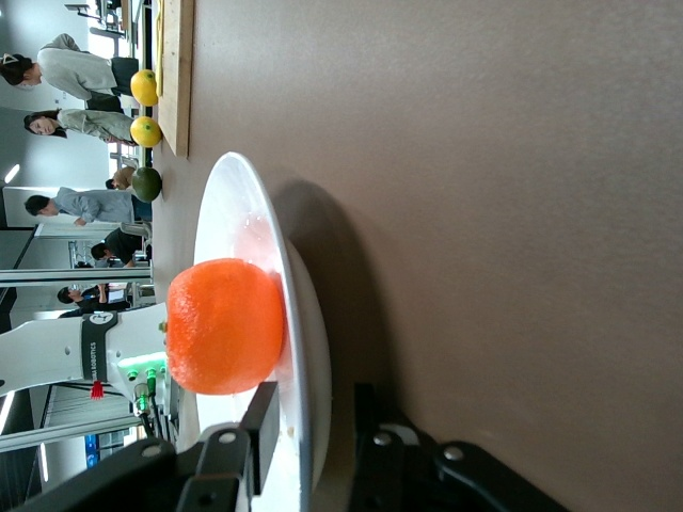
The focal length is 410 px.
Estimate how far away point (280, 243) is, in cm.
14.0
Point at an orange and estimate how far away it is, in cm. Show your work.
Location: (224, 303)
Edge pixels: (225, 258), (225, 393)
Size in the image = 393 - 258 = 135 px
Actual size: about 6.6 cm
Depth = focal length * actual size / size in the image = 410 * 6.6 / 135 = 20.0 cm
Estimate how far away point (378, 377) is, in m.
0.154
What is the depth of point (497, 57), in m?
0.100
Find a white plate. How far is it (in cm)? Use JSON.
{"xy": [238, 226], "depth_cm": 24.9}
